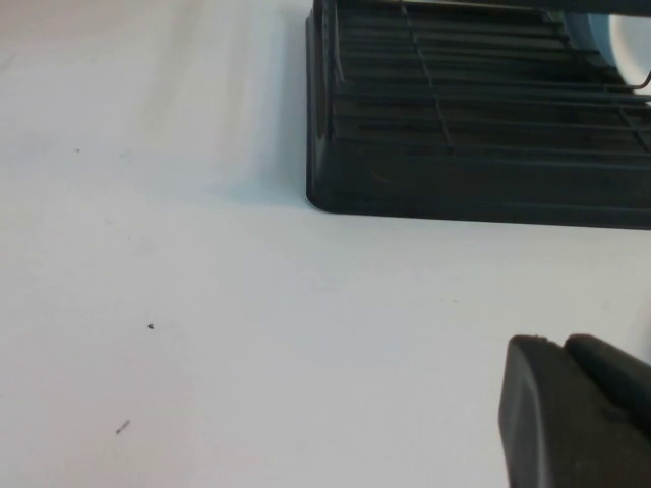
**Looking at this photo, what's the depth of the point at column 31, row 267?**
about 11.9 inches

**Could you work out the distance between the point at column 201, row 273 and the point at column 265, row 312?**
about 1.6 inches

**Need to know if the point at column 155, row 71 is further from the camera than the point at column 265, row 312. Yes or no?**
yes

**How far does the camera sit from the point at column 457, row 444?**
about 9.4 inches

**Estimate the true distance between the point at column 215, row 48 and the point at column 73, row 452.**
about 14.5 inches

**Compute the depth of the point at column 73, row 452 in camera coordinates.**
about 9.0 inches

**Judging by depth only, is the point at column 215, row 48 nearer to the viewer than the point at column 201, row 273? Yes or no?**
no

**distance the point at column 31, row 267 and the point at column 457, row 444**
about 8.4 inches

